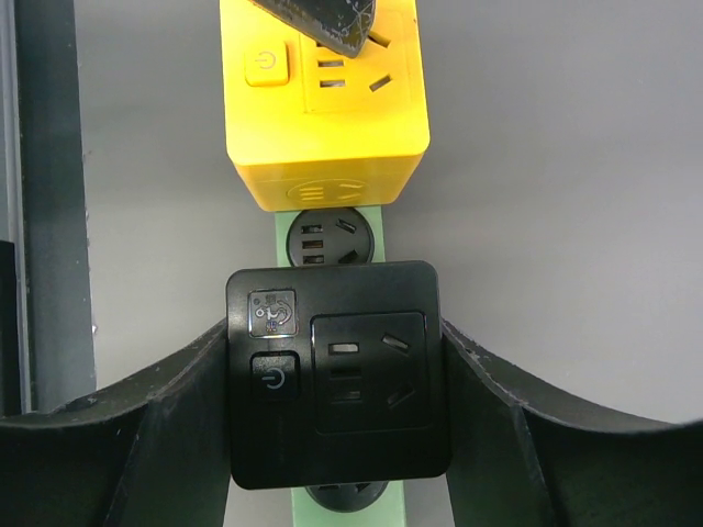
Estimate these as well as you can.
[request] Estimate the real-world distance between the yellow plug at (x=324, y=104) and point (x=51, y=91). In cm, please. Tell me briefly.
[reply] I get 17.1 centimetres.
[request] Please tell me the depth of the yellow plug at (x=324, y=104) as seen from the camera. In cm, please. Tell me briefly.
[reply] 12.5 centimetres.
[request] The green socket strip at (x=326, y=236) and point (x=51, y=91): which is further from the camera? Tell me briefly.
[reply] It would be point (x=51, y=91).
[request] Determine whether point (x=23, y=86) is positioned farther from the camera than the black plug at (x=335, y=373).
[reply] Yep.
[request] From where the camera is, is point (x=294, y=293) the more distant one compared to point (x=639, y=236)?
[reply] Nope.
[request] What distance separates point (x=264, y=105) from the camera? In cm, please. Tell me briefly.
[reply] Close to 12.4 centimetres.
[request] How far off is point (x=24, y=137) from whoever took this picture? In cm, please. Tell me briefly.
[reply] The camera is 21.1 centimetres from point (x=24, y=137).
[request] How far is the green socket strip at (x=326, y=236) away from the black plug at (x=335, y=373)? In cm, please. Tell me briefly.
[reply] Around 7.5 centimetres, point to point.
